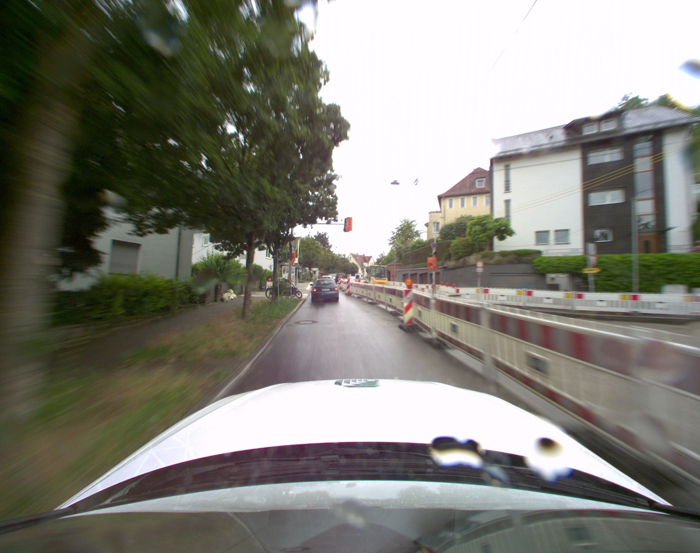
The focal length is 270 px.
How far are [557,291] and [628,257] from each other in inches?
158

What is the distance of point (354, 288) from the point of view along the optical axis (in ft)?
69.3

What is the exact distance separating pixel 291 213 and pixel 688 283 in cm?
2001

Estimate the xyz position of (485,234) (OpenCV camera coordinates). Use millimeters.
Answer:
(9027, -2753, 18099)

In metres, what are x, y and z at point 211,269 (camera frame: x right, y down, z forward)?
(-8.86, -0.43, 17.60)

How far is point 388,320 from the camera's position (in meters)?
9.17

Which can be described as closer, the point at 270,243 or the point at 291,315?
the point at 291,315

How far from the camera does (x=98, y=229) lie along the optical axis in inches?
263

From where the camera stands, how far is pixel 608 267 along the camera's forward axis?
14958 mm

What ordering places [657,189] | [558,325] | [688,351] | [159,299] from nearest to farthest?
1. [558,325]
2. [688,351]
3. [159,299]
4. [657,189]

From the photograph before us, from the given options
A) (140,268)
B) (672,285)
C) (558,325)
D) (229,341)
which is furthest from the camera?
(672,285)

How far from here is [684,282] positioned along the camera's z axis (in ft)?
44.8

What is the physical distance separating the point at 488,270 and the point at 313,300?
452 inches

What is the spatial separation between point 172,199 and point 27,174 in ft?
9.15

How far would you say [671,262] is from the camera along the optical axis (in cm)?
1389

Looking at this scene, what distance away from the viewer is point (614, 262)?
1487 centimetres

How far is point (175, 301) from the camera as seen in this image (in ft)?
36.5

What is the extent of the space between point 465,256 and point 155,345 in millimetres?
19812

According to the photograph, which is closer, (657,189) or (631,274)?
(631,274)

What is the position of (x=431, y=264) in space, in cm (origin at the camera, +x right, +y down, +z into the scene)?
(645, -94, 2151)

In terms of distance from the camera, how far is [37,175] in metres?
2.41

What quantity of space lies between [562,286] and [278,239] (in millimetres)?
18209
